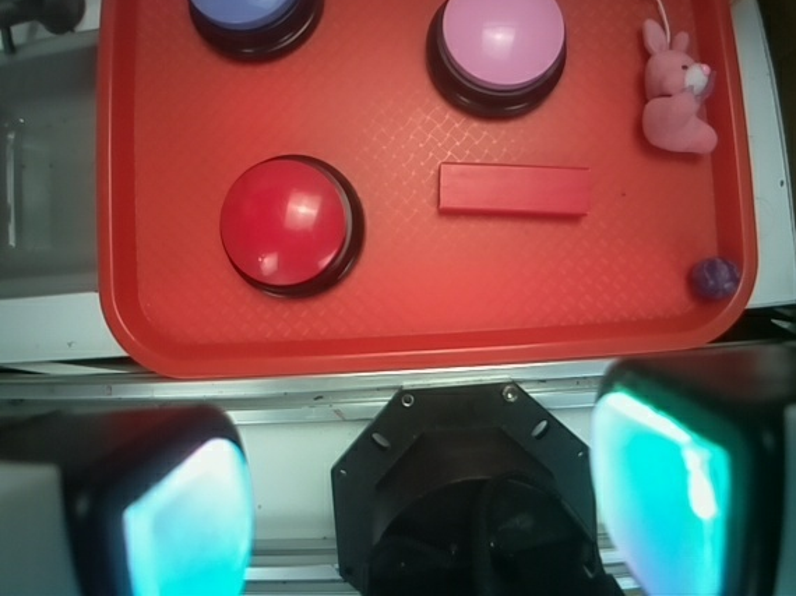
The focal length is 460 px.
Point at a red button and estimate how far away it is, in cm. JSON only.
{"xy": [289, 219], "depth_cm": 25.1}
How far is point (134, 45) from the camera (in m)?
0.291
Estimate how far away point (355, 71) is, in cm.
29.3
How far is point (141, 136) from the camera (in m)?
0.288
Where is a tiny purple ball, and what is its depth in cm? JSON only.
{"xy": [712, 279], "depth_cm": 27.6}
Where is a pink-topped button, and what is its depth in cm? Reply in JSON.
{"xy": [502, 31], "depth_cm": 25.4}
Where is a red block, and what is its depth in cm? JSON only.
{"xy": [513, 190], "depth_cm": 27.8}
